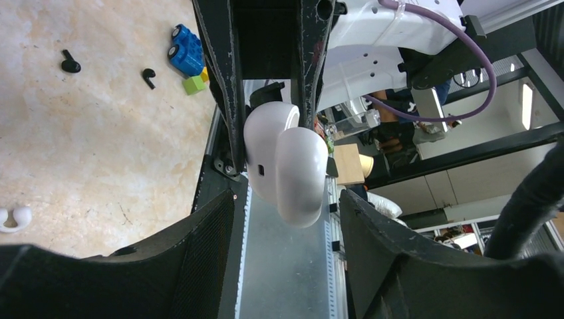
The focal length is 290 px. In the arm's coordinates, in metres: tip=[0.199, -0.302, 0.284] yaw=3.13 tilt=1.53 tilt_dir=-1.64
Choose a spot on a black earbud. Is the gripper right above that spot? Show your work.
Black earbud: at (69, 64)
Where the gripper would land: (286, 196)
Gap right in the picture ≈ -0.088 m
Gap up in the picture ≈ 0.218 m
Picture right, in the arm's axes = (cos(yaw), sin(yaw)) = (cos(3.13), sin(3.13)) = (-1.000, 0.012)
Picture up, in the arm's axes = (-sin(yaw), cos(yaw)) = (-0.012, -1.000)
Move = gap right * picture right + gap up * picture up = -0.088 * (-1.000, 0.012) + 0.218 * (-0.012, -1.000) = (0.085, -0.219) m
Target = tip + move = (0.199, -0.302) + (0.085, -0.219) = (0.284, -0.521) m
Distance to move = sqrt(0.085^2 + (-0.219)^2) = 0.235 m
Lined up (within 0.02 m)? 0.235 >= 0.02, so no
